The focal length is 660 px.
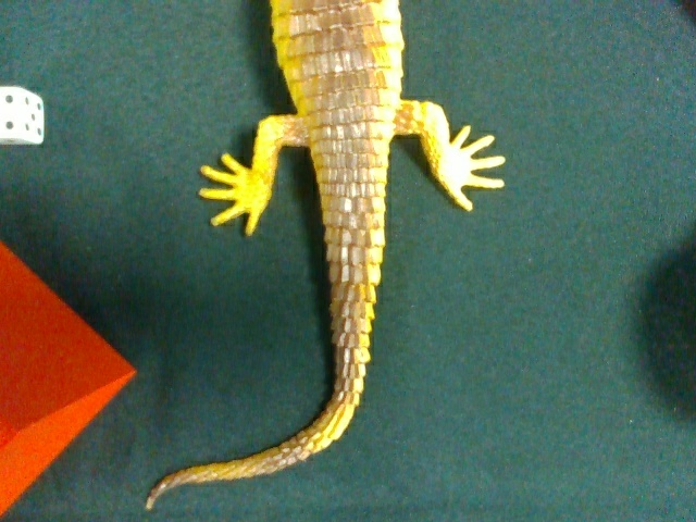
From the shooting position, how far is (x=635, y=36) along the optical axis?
9.03 inches

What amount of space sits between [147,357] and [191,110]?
3.45 inches

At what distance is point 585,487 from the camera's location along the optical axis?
23.1 cm

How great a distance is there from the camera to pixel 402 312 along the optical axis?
0.231 m

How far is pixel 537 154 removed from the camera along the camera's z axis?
230 millimetres

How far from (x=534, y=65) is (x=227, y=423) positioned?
0.164 m

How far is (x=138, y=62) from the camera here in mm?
231

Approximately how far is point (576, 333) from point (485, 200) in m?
0.056

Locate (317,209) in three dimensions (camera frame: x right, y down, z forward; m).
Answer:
(-0.011, -0.018, 0.231)

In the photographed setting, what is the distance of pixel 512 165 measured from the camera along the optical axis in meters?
0.230

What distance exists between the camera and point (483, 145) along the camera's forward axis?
0.749ft

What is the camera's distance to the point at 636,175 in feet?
0.754

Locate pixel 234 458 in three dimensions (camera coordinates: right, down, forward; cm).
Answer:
(-4.0, 6.9, 23.2)

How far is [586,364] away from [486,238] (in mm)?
56

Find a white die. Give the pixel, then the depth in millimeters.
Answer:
(20, 114), 217 millimeters

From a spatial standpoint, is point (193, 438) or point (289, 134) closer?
point (289, 134)
